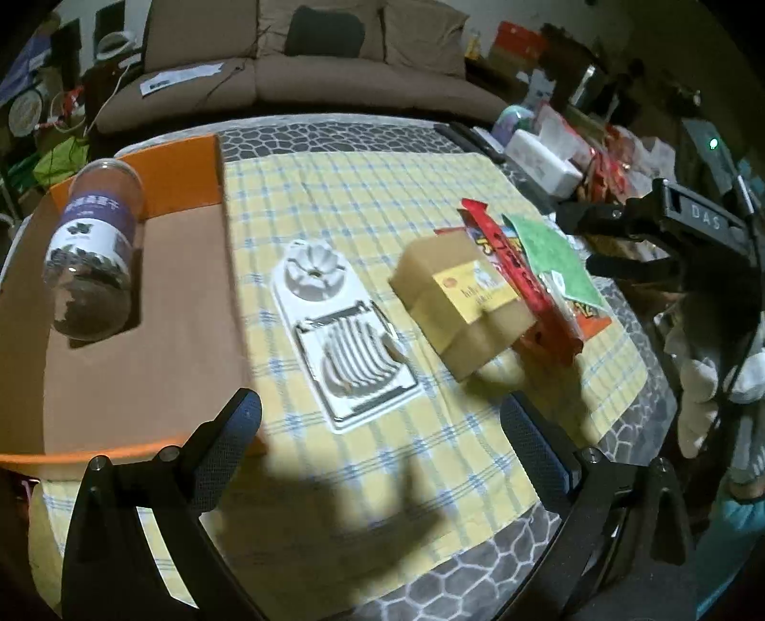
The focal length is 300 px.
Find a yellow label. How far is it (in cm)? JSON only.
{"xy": [464, 301], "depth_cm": 22.8}
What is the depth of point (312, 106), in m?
0.85
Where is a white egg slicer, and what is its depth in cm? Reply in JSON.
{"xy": [340, 330], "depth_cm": 23.7}
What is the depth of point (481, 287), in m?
0.24
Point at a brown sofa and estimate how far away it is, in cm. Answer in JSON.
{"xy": [297, 81], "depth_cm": 76.9}
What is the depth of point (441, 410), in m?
0.23
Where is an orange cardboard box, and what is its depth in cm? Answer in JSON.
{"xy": [182, 182], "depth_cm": 25.9}
